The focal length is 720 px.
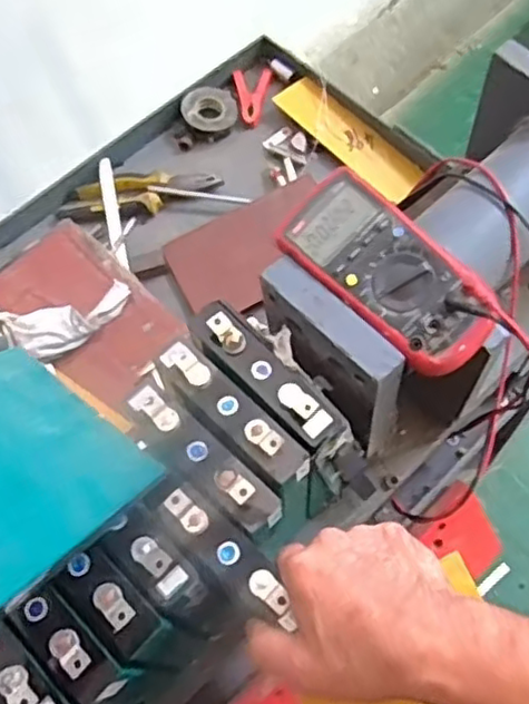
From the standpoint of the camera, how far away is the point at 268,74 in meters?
1.012

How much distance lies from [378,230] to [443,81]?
5.106 feet

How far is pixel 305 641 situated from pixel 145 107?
1244 millimetres

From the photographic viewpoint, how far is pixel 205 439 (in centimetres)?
50.8

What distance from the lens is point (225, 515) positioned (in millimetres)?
483

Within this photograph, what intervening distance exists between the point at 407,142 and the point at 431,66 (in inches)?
43.24

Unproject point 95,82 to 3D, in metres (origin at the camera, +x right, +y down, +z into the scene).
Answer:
(-0.317, -0.505, 1.352)

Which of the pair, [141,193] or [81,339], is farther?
[141,193]

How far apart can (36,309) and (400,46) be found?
1368 millimetres

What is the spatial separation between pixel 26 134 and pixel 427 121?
3.602 feet

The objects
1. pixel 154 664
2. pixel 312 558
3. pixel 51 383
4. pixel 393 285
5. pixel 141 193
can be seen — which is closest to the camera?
pixel 312 558

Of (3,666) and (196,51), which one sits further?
(196,51)

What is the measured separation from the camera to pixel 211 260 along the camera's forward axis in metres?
0.898

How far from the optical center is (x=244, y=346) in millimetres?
530

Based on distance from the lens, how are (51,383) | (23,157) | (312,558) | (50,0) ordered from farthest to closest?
(23,157), (50,0), (51,383), (312,558)

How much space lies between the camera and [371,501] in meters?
0.691

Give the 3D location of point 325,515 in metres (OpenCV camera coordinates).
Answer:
(0.059, 0.156, 0.692)

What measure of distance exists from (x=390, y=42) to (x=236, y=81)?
3.171 ft

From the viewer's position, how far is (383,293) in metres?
0.539

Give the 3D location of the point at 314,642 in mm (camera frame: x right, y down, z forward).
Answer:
(29, 167, 419)

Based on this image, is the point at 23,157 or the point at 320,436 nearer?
the point at 320,436

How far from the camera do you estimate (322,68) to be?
1.751 m

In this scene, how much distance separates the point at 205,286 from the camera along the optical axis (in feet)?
2.920
